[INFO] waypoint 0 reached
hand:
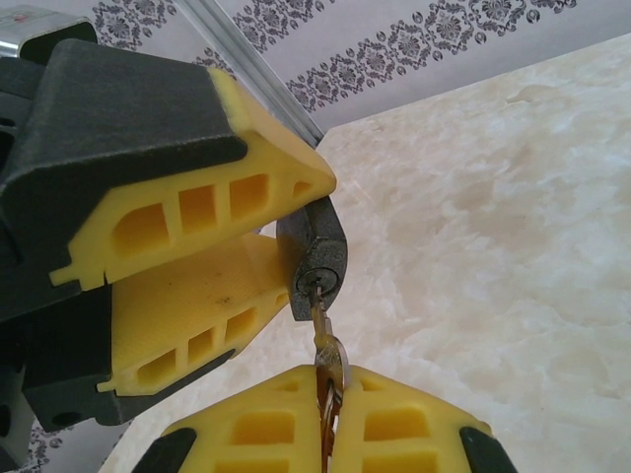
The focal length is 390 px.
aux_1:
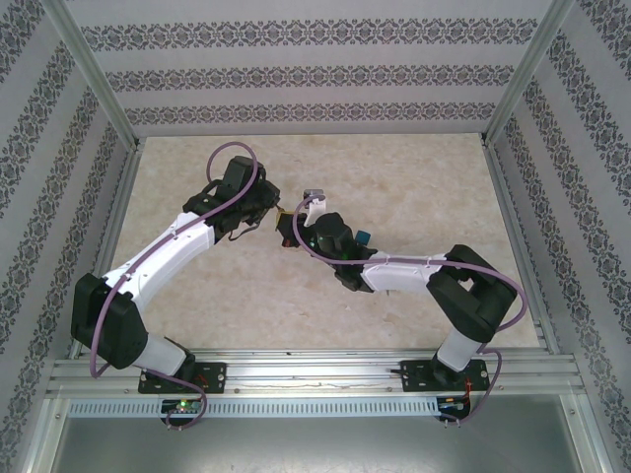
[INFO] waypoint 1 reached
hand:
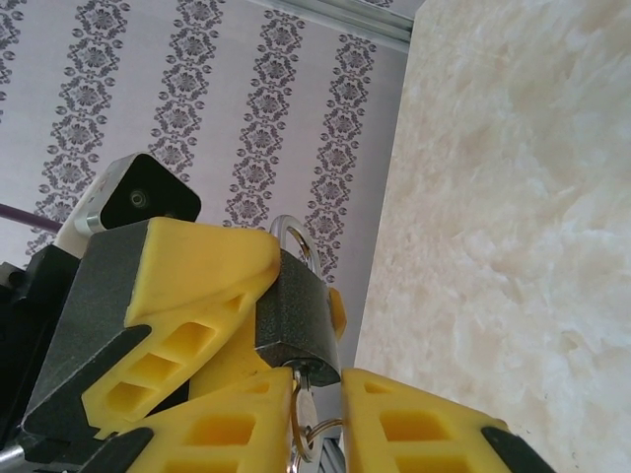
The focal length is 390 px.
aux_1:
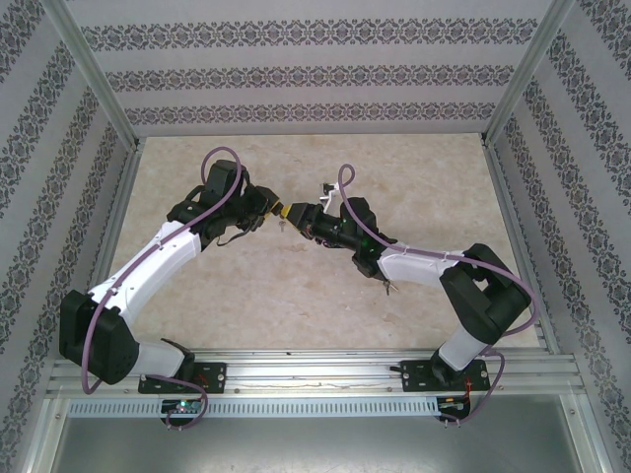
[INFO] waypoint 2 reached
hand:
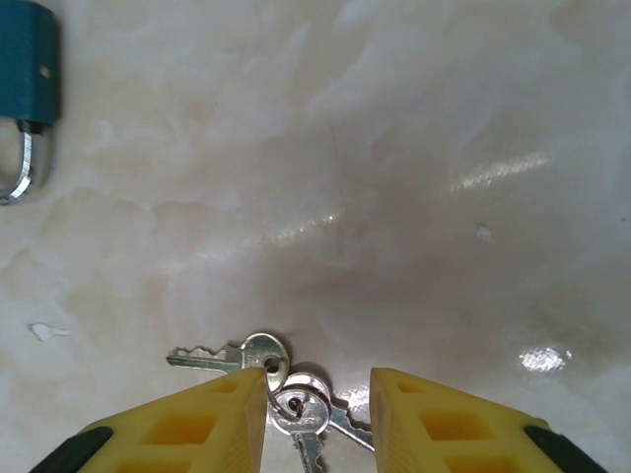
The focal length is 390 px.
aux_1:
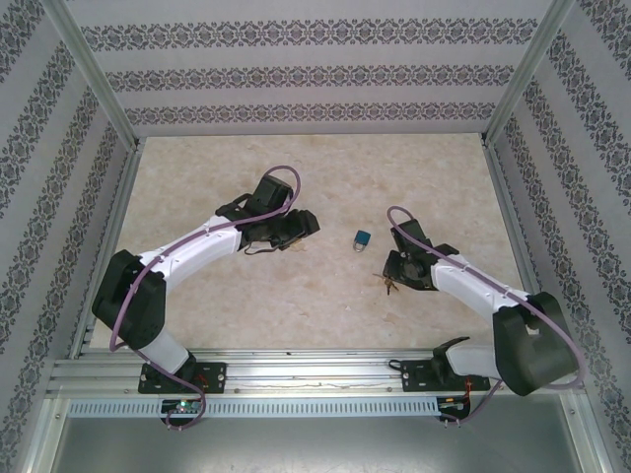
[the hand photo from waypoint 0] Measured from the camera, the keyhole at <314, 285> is 4.0 inches away.
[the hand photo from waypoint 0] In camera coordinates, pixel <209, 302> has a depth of 4.0 inches.
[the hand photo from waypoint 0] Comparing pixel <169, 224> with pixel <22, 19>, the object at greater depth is pixel <22, 19>.
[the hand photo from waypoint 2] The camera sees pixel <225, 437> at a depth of 2.4 inches.
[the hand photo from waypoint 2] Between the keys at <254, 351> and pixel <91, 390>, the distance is 2.6 inches.
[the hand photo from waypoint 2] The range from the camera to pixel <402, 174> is 4.3 inches.
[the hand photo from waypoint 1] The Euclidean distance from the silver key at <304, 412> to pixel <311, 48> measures 26.9 inches.
